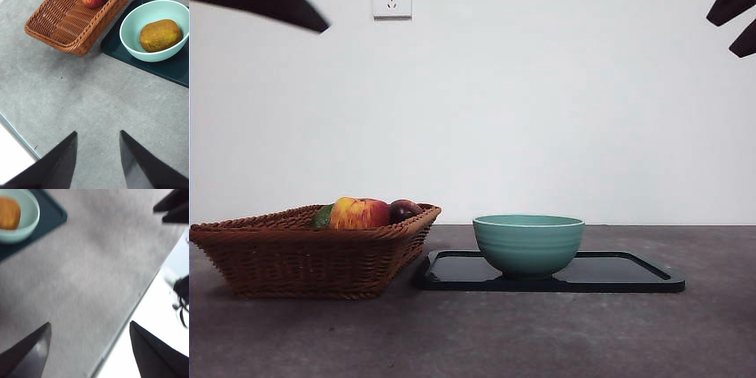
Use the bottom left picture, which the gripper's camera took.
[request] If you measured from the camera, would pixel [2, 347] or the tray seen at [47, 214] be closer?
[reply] The nearer one is pixel [2, 347].
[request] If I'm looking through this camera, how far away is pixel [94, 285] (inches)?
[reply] Looks like 15.4 in.
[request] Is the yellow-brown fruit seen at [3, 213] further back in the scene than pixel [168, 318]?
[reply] no
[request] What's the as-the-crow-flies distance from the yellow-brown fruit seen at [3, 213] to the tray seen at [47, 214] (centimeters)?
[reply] roughly 12.1 cm
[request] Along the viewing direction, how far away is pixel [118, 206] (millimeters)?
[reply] Its depth is about 559 mm.
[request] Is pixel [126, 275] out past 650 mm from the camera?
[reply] no
